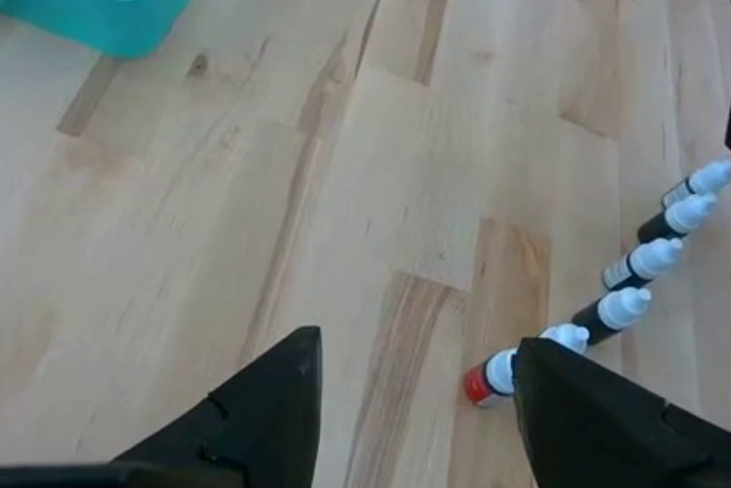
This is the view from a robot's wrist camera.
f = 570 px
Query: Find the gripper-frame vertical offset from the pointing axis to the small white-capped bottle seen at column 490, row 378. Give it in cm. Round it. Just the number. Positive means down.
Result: 8
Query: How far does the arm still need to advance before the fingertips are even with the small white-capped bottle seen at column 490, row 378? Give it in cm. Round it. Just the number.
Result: 11
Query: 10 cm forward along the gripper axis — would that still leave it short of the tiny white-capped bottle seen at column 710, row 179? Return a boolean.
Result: true
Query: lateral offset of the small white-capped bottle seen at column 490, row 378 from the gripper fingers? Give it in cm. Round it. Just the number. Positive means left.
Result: -4
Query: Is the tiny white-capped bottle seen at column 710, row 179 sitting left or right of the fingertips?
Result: right
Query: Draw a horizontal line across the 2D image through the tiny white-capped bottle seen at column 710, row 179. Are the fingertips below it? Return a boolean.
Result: true
